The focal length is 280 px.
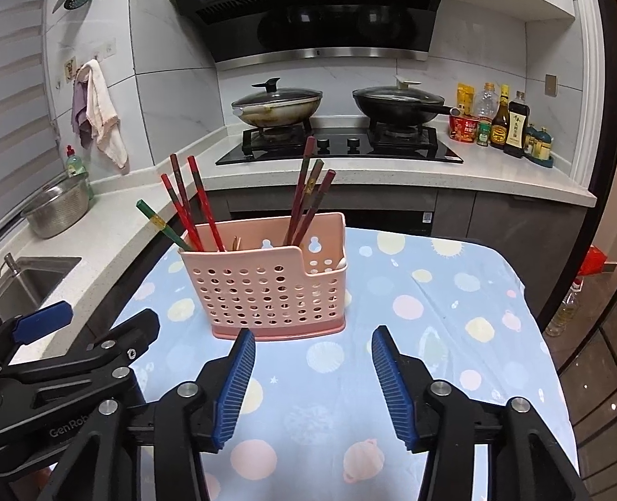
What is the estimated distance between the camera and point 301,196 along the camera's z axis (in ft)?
0.986

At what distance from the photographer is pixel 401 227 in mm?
782

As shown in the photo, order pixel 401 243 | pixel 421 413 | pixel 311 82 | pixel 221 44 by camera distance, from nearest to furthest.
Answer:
pixel 421 413, pixel 401 243, pixel 221 44, pixel 311 82

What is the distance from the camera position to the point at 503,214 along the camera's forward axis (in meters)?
0.698

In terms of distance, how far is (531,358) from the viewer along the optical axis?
0.279m

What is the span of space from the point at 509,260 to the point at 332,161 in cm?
67.3

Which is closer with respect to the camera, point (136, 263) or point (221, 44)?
point (136, 263)

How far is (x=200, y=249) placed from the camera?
0.326 m

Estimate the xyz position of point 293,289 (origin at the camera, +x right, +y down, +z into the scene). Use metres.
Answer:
(-0.017, 0.043, 0.311)

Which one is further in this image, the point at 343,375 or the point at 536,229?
the point at 536,229

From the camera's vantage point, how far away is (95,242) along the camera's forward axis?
1.660ft

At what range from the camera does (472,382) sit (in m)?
0.272

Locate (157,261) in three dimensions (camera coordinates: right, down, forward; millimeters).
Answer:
(-344, 21, 582)

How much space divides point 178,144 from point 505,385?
42.17 inches

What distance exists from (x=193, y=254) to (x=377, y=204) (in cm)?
57.3

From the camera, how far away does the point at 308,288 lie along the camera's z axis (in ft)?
1.025

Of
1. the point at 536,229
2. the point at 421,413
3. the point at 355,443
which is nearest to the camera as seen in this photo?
the point at 421,413

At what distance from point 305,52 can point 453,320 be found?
3.600ft

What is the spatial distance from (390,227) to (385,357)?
73.1 cm

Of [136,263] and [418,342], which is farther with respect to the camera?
[136,263]

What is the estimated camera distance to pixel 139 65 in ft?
1.906

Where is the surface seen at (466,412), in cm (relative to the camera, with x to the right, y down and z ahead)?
(4.4, 4.4, 5.9)

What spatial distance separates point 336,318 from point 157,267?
1.233 feet
